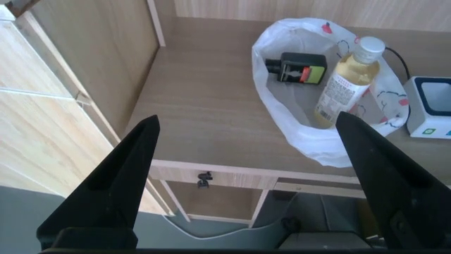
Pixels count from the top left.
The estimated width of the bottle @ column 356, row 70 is 0.06 m.
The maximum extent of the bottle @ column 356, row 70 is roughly 0.17 m.
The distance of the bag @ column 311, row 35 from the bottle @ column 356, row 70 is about 0.17 m.
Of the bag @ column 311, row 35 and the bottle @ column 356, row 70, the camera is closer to the bottle.
